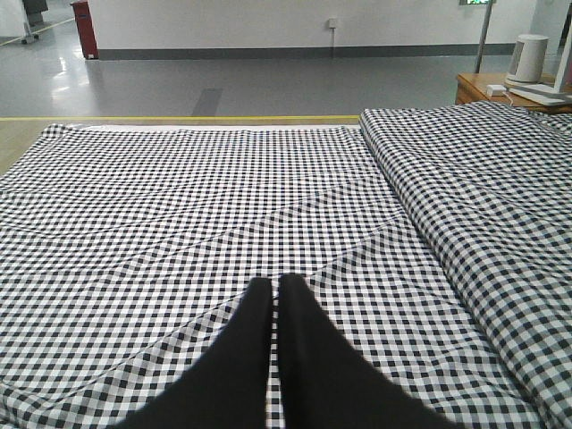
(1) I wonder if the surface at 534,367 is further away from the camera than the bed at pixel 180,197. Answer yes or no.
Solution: No
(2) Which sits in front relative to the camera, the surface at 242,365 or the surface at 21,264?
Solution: surface at 242,365
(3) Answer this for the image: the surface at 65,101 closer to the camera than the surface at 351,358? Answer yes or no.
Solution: No
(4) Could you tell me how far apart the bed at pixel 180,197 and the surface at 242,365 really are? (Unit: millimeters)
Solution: 1019
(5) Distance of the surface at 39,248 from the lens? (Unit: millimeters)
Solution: 892
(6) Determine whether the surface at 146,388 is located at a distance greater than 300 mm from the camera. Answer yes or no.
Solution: Yes
